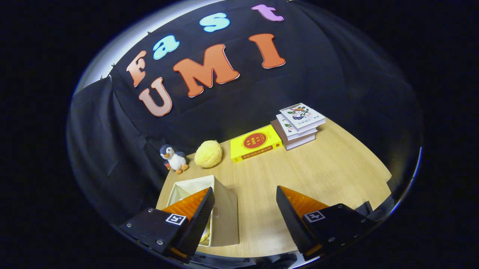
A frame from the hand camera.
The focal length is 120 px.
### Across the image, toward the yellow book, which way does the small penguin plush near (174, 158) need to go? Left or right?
right

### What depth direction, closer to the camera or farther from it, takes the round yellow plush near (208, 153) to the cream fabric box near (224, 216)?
closer

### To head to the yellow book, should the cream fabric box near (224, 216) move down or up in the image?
up

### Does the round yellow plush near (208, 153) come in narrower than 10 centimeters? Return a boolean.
False

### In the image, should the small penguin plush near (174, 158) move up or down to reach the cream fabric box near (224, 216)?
down

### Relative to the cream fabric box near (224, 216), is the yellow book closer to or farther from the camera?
farther

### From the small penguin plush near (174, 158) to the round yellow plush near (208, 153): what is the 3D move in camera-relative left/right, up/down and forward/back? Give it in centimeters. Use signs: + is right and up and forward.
[25.0, 5.0, -6.9]

